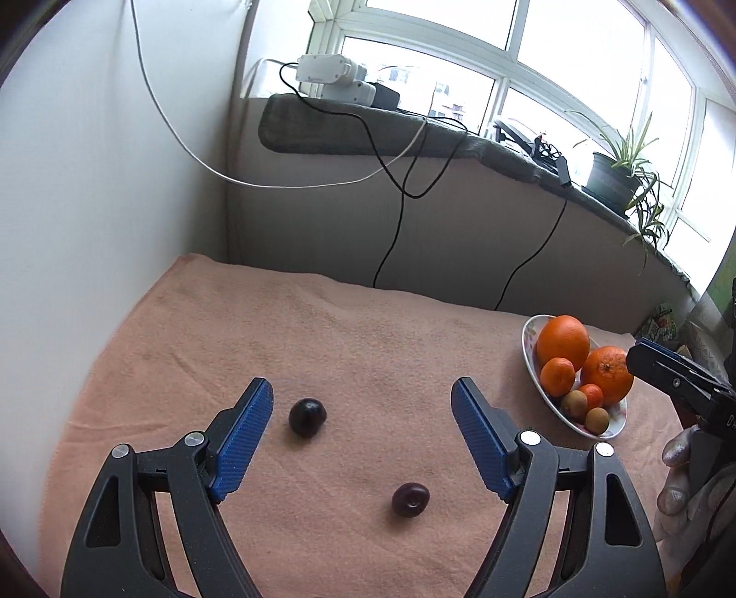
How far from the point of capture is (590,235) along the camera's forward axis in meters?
0.41

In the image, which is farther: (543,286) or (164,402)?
(543,286)

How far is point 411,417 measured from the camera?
8.19 inches

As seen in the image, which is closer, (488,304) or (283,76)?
(283,76)

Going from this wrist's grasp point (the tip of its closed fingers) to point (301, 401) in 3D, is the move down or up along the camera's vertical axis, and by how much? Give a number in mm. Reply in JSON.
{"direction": "down", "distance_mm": 30}

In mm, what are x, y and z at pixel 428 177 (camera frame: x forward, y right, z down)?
(368, 94, -184)

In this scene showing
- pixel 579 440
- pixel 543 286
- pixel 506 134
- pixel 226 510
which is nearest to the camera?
pixel 226 510

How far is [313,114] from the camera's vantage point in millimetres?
316

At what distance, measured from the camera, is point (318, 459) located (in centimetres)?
16.9

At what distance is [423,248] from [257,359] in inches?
12.41

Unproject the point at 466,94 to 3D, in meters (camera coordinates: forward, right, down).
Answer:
(0.878, 0.436, -0.885)

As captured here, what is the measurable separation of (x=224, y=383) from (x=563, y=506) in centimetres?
30.4

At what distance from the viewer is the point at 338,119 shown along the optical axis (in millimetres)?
322

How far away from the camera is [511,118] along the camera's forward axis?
904mm

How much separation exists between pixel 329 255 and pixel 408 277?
13.7cm

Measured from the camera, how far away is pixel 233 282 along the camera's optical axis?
11.01 inches

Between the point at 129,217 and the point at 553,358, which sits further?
the point at 553,358

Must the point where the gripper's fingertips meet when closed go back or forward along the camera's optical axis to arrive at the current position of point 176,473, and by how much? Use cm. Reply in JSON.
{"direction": "back", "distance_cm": 7.7}

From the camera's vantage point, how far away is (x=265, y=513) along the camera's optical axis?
13.1 cm

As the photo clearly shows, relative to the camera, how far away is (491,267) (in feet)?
1.50

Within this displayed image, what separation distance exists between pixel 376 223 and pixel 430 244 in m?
0.09

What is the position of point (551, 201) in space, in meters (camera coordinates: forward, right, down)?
(0.380, 0.323, -0.179)

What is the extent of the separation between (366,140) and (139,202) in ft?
0.95

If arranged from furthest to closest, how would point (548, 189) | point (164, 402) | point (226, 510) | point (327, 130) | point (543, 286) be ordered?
1. point (543, 286)
2. point (548, 189)
3. point (327, 130)
4. point (164, 402)
5. point (226, 510)

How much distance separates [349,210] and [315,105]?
0.547ft

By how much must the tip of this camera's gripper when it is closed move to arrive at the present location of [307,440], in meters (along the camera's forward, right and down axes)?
(0.047, -0.038, 0.059)

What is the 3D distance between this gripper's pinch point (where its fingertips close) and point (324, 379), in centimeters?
9.7
